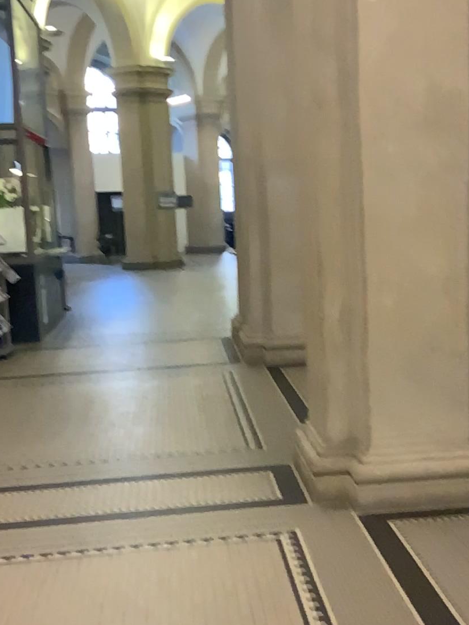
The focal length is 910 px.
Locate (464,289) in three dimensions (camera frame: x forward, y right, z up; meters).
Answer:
(4.40, 1.12, 0.11)

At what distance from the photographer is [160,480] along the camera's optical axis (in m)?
4.97

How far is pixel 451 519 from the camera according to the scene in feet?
13.9

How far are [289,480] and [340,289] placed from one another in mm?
1105

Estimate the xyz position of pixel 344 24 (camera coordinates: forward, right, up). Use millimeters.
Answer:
(4277, 521, 1362)

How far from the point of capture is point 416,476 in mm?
4399

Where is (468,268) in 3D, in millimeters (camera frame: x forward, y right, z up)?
(4403, 1147, 219)

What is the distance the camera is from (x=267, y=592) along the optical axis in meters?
3.53

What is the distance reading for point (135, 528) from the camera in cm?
435

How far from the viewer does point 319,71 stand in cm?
450

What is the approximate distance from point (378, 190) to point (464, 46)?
0.80 metres

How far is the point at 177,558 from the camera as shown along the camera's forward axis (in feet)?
12.9

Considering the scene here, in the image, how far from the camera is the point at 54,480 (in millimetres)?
5010

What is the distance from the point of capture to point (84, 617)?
340 cm
